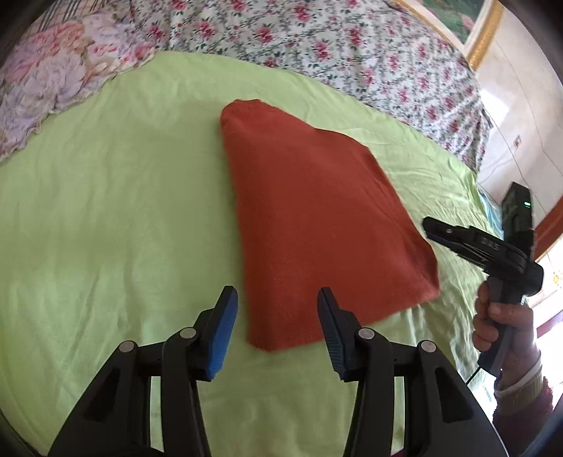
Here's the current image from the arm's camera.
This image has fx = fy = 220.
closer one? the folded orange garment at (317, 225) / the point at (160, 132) folded orange garment at (317, 225)
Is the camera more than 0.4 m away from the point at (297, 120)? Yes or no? no
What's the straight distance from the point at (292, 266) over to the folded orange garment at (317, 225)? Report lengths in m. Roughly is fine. 0.05
